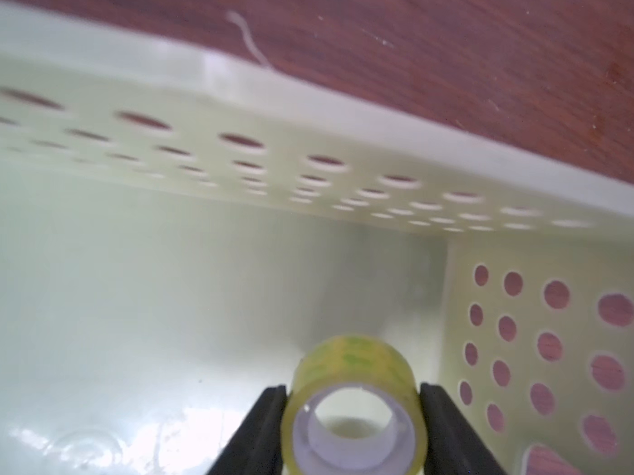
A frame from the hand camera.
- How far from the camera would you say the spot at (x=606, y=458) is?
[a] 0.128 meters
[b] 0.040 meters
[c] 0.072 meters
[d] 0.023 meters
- c
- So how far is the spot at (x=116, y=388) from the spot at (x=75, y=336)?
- 0.022 meters
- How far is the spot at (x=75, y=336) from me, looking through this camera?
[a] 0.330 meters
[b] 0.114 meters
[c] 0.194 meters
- b
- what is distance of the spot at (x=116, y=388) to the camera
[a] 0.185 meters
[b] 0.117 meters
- b
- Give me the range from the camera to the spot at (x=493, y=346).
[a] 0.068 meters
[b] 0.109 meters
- b
